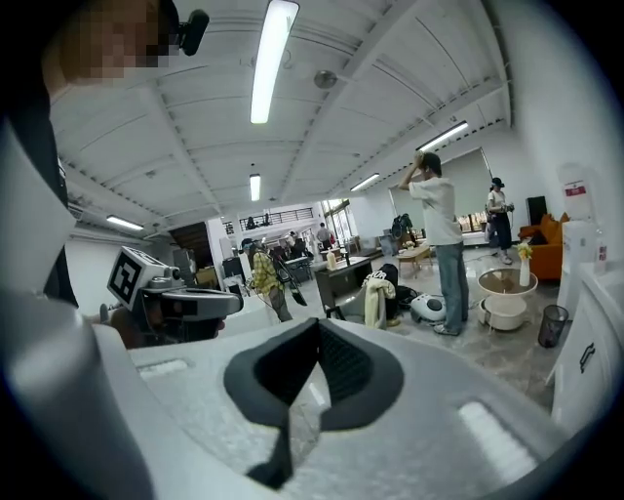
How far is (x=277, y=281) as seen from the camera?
1.96m

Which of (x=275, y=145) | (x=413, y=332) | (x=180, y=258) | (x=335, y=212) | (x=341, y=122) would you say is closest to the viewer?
(x=413, y=332)

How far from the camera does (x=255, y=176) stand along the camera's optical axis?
2536 mm

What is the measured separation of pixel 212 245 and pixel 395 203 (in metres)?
6.91

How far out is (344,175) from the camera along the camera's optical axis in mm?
4387

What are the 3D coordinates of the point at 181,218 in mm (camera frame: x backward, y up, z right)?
(-3593, 860, -4071)

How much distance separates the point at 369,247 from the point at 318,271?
420.3cm

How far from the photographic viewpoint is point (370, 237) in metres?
5.75

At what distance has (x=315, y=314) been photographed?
2482 mm

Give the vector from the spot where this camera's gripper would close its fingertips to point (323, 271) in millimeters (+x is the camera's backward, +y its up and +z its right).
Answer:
(-2031, -322, 132)

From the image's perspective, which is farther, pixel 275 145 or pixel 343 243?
pixel 343 243

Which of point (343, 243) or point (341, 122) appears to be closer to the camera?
point (341, 122)

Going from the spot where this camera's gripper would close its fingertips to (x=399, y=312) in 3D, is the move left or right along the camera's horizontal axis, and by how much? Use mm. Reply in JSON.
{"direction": "right", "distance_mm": 1202}

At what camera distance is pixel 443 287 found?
3.749ft

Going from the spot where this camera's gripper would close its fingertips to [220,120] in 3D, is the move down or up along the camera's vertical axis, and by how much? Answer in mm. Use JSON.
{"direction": "up", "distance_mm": 1747}

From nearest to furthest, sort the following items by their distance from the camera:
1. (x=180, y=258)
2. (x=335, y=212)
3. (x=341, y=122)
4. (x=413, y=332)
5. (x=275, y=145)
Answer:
(x=413, y=332)
(x=341, y=122)
(x=275, y=145)
(x=180, y=258)
(x=335, y=212)

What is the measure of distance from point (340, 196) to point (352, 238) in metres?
1.66

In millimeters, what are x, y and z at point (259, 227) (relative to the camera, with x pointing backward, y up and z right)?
(-4952, 673, -1912)

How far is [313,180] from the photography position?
164.08 inches

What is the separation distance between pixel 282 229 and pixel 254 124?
359.1 cm

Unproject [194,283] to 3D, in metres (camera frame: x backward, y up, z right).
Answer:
(-3.817, -1.171, -3.767)

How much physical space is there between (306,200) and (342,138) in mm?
2690

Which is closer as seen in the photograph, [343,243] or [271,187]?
[271,187]

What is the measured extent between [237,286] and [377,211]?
219.84 inches

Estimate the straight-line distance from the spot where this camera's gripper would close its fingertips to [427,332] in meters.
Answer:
1.91

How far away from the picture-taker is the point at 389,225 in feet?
17.66

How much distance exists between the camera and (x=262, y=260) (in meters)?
1.93
